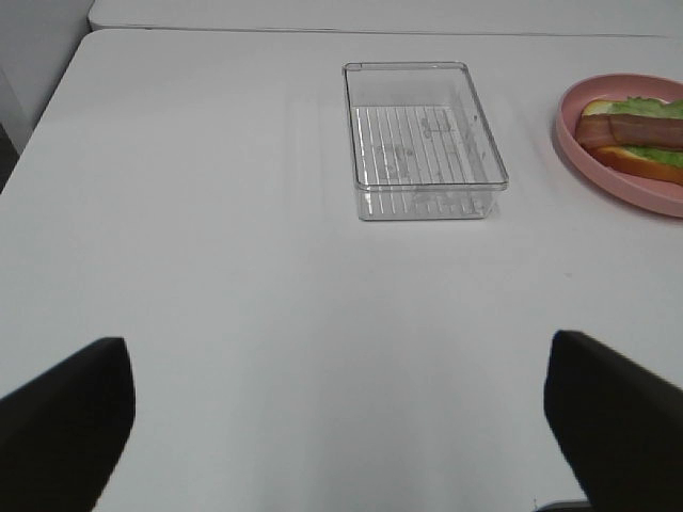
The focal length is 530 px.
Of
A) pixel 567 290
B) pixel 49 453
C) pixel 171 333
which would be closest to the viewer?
pixel 49 453

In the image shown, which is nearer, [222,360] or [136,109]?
[222,360]

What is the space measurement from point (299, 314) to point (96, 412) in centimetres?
31.6

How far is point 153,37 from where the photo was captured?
674 millimetres

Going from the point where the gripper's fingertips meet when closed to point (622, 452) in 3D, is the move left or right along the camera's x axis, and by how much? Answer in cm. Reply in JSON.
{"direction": "right", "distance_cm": 5.0}

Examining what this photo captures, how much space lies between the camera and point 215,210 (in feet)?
1.592

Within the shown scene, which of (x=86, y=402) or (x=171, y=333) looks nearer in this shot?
(x=86, y=402)

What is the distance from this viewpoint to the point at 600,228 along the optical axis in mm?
490

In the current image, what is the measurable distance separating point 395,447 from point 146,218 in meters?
0.290

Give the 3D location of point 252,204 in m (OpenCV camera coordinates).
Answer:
(-0.081, -0.026, 0.493)

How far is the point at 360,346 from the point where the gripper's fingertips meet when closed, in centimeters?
28.6

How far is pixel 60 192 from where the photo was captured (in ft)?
1.616

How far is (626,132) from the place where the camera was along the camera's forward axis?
52.9 cm

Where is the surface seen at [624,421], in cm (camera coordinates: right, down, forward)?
(5.0, 3.3, 9.3)

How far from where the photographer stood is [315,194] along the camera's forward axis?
19.89 inches

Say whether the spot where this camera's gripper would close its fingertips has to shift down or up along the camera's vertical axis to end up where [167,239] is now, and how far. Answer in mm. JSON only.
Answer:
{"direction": "up", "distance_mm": 25}

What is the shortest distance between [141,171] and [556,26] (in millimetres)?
581

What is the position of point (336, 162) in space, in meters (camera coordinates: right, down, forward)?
(-0.003, -0.071, 0.535)

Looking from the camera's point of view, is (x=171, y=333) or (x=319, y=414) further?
(x=171, y=333)

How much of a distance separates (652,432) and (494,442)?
11.74 inches

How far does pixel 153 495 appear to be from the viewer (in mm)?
328

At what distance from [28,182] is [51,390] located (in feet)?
1.576

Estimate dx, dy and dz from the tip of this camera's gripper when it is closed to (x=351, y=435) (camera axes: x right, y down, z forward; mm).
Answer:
(8, 106, 236)

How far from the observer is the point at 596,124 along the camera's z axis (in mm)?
544

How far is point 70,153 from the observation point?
1.732ft

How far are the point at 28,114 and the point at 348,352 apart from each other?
1.404 feet

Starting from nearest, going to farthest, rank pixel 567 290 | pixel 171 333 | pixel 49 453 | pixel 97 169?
pixel 49 453
pixel 171 333
pixel 567 290
pixel 97 169
